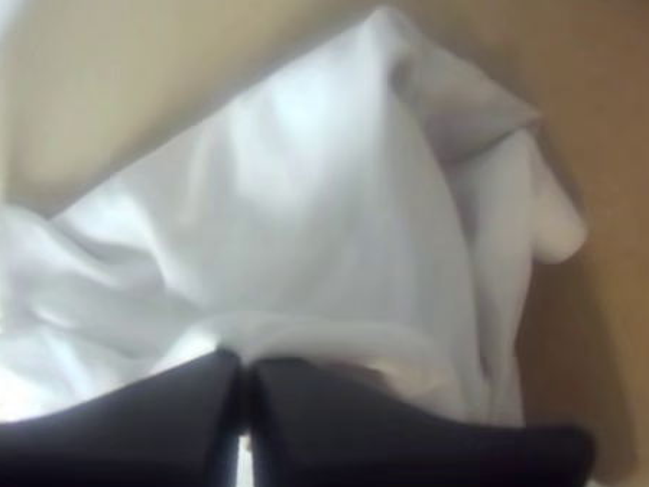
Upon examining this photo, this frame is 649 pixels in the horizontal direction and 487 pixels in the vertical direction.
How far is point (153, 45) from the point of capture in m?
0.29

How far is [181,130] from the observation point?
263 mm

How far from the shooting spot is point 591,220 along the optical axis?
15.8 centimetres

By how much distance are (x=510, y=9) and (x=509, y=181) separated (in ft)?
0.23

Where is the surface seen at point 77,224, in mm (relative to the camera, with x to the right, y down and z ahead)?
(-172, -12, 317)

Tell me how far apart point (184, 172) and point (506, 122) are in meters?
0.16

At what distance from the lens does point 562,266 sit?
0.527 ft

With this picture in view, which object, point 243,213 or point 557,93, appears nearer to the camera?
point 557,93

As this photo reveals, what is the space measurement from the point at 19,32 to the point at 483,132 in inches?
19.52

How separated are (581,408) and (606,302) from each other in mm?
41

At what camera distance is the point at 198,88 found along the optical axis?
10.38 inches

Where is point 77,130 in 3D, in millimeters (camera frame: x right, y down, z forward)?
(-194, -90, 352)

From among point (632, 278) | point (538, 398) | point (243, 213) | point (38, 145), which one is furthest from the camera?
point (38, 145)

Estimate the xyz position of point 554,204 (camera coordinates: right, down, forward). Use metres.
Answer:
(0.078, -0.012, 0.154)

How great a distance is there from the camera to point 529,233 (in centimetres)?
15.1

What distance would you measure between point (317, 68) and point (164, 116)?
0.451 ft

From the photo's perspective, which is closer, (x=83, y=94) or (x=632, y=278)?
(x=632, y=278)

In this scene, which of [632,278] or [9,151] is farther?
[9,151]

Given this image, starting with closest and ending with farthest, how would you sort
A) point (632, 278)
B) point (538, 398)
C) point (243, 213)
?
point (632, 278) → point (538, 398) → point (243, 213)

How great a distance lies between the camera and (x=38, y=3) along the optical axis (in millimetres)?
391

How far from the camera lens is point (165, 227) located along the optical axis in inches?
9.88

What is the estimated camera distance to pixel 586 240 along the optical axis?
0.524 feet

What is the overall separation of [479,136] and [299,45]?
10.4 cm
